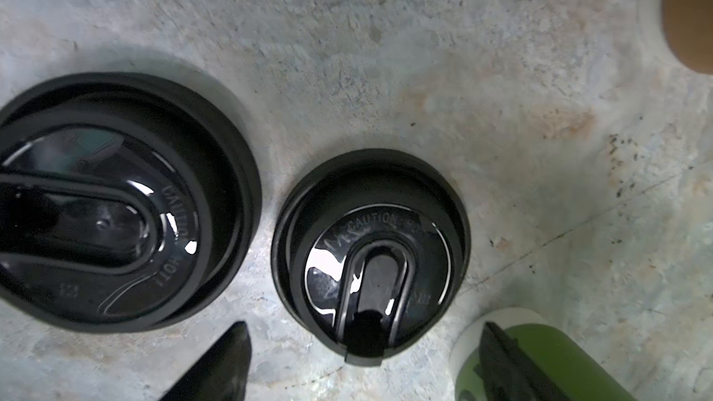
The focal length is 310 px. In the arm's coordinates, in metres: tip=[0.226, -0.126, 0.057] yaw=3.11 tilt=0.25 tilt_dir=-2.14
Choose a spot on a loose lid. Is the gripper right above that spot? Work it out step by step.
Loose lid: at (370, 253)
Where the gripper would land: (351, 280)
Gap right in the image ≈ 0.008 m
Gap up in the image ≈ 0.009 m
Image right, in the arm's axes = (cos(yaw), sin(yaw)) = (cos(3.11), sin(3.11)) = (-1.000, 0.032)
Image up, in the arm's axes = (-sin(yaw), cos(yaw)) = (-0.032, -1.000)
Move = gap right × image right + gap up × image up = 0.008 × (-1.000, 0.032) + 0.009 × (-0.032, -1.000) = (-0.008, -0.009) m
New position = tip + move = (0.226, -0.126) + (-0.008, -0.009) = (0.218, -0.135) m
Distance to move = √((-0.008)² + (-0.009)²) = 0.012 m
Lined up (within 0.02 m)? 0.012 < 0.02, so yes
